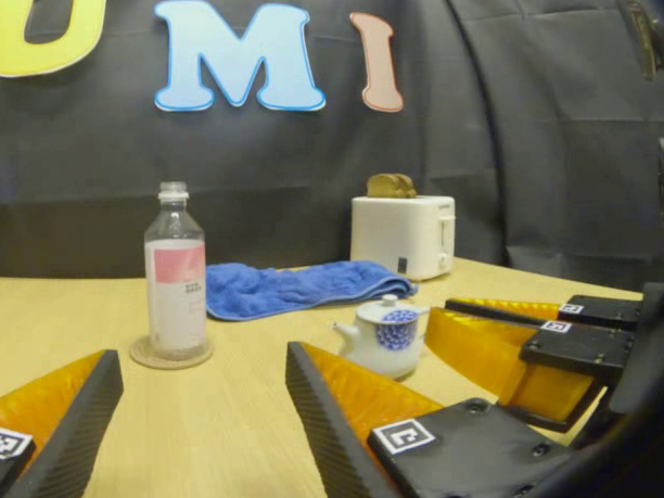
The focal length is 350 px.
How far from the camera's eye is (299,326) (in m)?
0.49

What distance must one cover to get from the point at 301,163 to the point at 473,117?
2.059 feet

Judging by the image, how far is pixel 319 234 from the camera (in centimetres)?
79.5

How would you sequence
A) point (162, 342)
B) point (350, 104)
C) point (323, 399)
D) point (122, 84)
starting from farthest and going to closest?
point (350, 104) → point (122, 84) → point (162, 342) → point (323, 399)

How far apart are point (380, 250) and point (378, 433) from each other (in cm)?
66.4

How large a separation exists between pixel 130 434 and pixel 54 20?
2.962 ft

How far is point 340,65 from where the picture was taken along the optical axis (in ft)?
2.44

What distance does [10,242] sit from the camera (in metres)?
0.49

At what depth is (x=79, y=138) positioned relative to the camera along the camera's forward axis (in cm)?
51.7

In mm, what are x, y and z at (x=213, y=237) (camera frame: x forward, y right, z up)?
(687, -245, 27)

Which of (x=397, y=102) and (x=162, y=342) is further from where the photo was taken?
(x=397, y=102)

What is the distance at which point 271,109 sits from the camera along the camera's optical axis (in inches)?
27.08

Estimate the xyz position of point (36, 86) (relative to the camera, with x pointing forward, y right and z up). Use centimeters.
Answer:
(44.5, -58.6, 38.7)

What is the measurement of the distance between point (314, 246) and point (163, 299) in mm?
497

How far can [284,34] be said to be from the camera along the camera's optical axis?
669 millimetres

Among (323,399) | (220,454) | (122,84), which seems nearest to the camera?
(323,399)

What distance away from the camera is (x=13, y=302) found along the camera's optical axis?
0.41 m

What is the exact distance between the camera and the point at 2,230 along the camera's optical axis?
18.71 inches

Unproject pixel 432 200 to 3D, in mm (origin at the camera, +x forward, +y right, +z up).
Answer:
(671, 206, 99)

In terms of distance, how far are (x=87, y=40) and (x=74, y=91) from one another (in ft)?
0.48

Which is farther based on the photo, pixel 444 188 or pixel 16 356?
pixel 444 188

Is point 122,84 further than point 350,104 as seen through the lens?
No

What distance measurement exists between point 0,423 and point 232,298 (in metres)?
0.47
